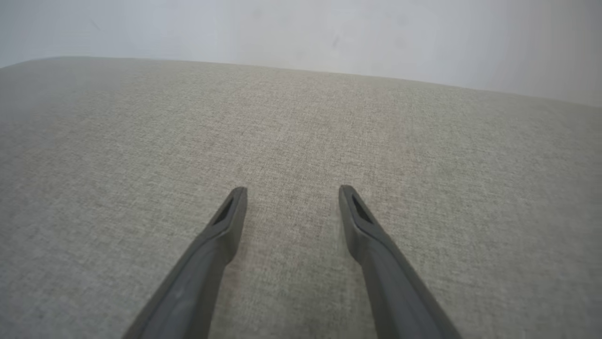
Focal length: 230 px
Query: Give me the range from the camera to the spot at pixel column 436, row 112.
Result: Maybe 0.181 m.
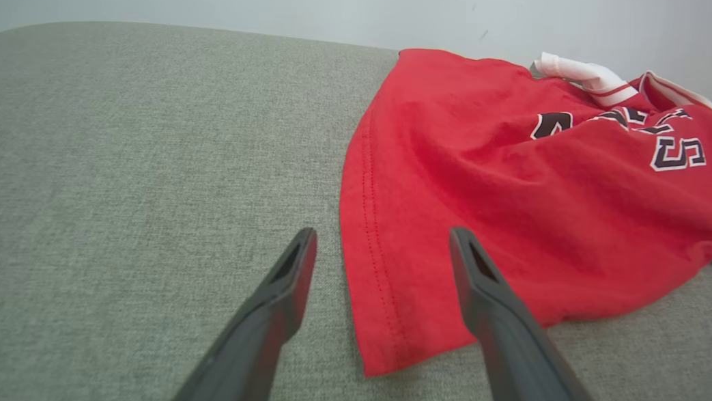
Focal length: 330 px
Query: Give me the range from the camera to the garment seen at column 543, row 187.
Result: Maybe 0.170 m.
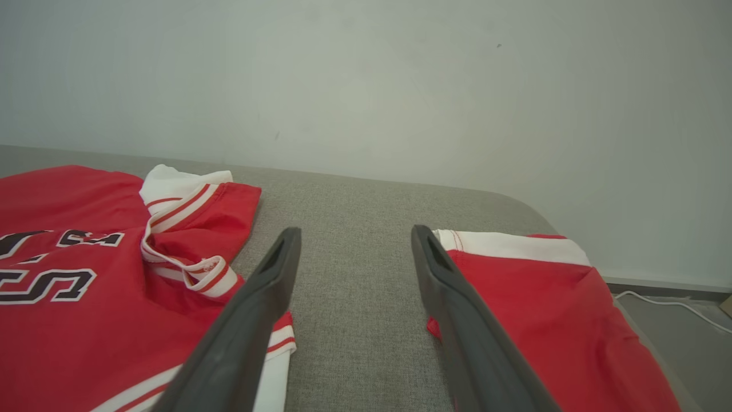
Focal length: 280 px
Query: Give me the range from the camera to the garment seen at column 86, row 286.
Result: Maybe 0.181 m.
